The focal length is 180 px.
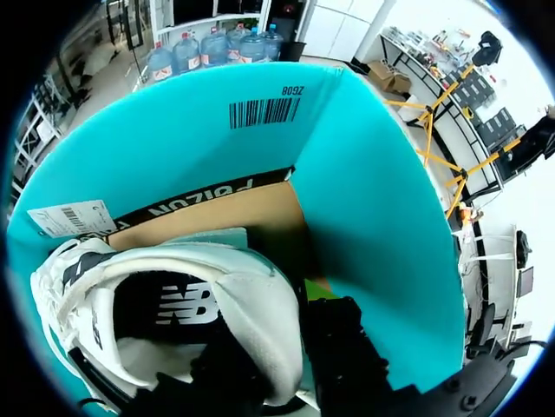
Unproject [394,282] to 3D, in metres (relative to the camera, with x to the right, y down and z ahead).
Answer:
(0.064, 0.043, 0.094)

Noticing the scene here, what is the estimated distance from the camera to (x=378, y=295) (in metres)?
0.111

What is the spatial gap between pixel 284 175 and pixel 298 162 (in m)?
0.028

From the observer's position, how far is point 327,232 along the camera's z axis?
0.160 metres

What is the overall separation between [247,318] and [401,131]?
106mm

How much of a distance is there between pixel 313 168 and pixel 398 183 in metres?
0.083

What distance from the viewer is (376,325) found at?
119mm

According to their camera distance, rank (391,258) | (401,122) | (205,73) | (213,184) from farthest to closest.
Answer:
(401,122) > (213,184) > (391,258) > (205,73)

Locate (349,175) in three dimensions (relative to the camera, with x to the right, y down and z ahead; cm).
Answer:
(3.8, -2.5, 11.0)

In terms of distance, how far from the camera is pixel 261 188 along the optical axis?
0.662 ft

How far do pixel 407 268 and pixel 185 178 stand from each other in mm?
165

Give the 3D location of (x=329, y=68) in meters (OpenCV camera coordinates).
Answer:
(0.022, -0.080, 0.075)

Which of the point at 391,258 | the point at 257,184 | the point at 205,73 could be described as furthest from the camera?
the point at 257,184

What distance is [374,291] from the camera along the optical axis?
0.378ft

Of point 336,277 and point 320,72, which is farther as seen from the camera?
point 336,277

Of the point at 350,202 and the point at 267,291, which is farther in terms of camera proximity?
the point at 350,202

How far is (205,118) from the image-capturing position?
0.268 feet

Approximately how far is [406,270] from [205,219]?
18.3 cm

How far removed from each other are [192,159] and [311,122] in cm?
8.8

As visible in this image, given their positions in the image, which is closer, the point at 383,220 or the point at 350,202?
the point at 383,220

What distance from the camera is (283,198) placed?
20.5 cm

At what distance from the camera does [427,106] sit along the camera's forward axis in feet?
4.249

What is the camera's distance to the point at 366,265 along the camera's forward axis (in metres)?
0.119
